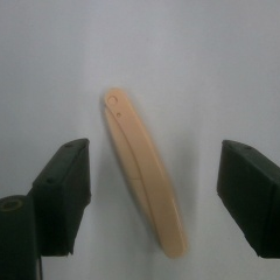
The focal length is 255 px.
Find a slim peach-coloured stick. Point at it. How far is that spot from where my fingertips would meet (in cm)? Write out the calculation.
Where the fingertips would meet: pixel (151, 154), depth ~ 11.2 cm
Slim peach-coloured stick: pixel (145, 175), depth ~ 11.3 cm
Ahead = object depth - fingertip depth = 11.3 - 11.2 = 0.1 cm
Right of the fingertips ~ -0.3 cm
Down from the fingertips ~ 0.9 cm
Distance = sqrt(ahead**2 + right**2 + down**2) = sqrt(0.1**2 + (-0.3)**2 + 0.9**2) = 1.0 cm
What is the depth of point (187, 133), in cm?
12.6
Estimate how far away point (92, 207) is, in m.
0.119
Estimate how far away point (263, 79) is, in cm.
13.1
